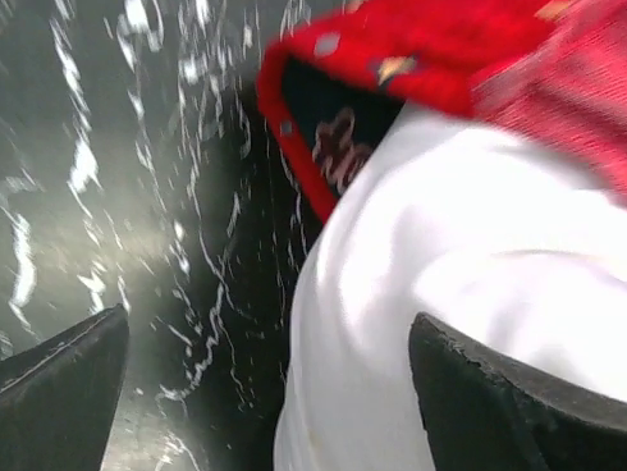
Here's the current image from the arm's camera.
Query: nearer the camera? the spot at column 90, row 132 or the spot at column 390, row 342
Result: the spot at column 390, row 342
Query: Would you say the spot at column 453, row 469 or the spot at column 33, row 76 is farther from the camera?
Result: the spot at column 33, row 76
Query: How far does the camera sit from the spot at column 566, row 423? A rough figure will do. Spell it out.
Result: seventy-two millimetres
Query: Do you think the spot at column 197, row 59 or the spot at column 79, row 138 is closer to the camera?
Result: the spot at column 79, row 138
